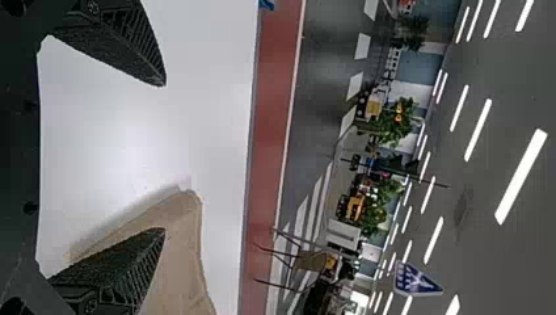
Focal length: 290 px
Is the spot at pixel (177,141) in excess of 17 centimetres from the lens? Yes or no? Yes
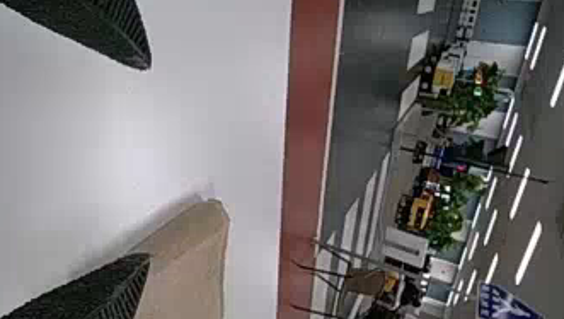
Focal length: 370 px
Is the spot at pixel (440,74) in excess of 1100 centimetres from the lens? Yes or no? No
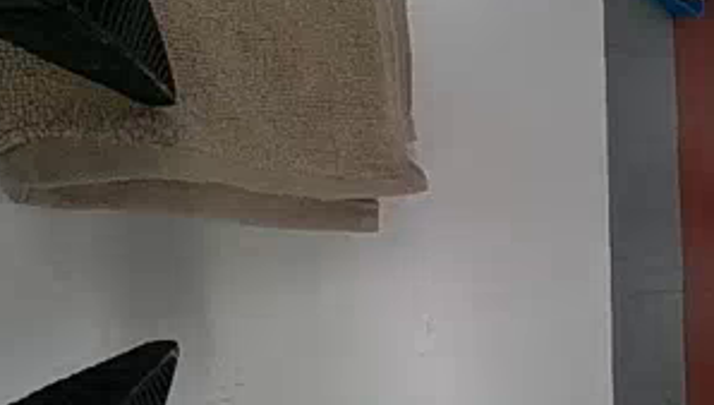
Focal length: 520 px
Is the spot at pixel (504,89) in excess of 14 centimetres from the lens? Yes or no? Yes
